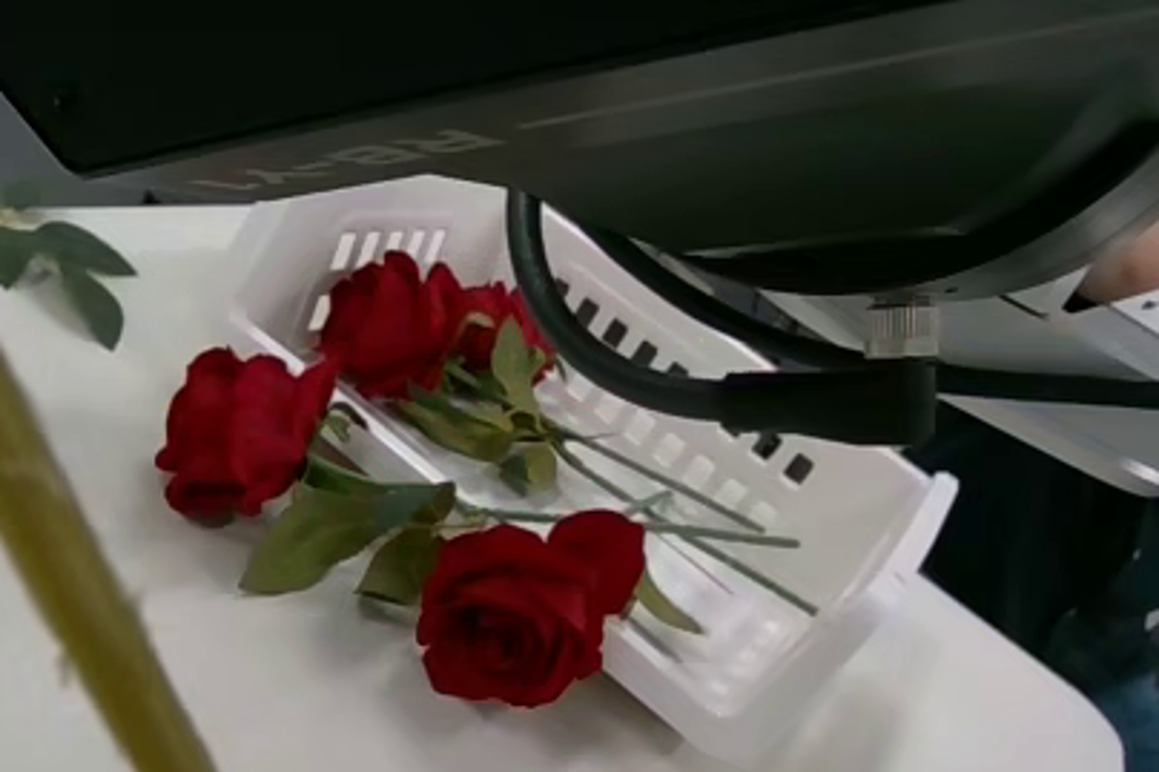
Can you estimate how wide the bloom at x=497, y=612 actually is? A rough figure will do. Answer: ~9 cm
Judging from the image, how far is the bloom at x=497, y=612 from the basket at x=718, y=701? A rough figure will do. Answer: ~12 cm
